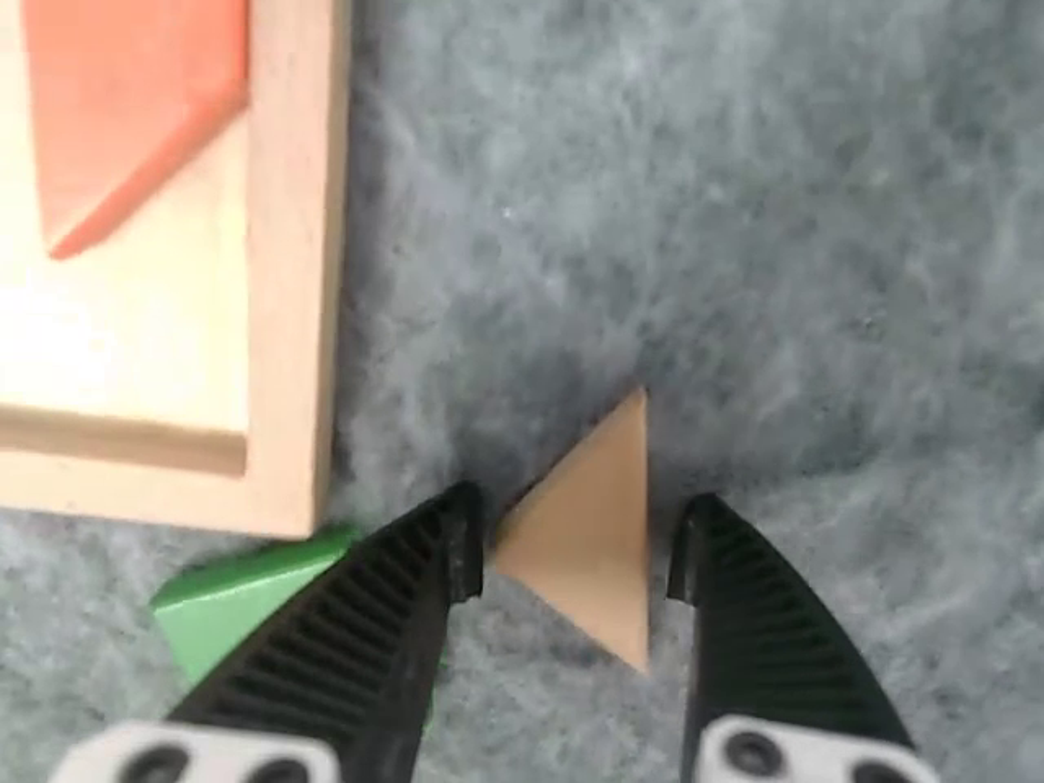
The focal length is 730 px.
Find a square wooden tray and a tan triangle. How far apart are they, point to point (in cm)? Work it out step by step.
Square wooden tray: at (168, 351), depth ~ 10.6 cm
Tan triangle: at (575, 545), depth ~ 11.4 cm
Offset across the image ~ 6.6 cm
Depth offset = 11.4 - 10.6 = 0.8 cm
Total distance = sqrt(offset across the image**2 + depth offset**2) = sqrt(6.6**2 + 0.8**2) = 6.6 cm
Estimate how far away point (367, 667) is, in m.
0.086
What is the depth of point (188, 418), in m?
0.109
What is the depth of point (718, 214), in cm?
10.2
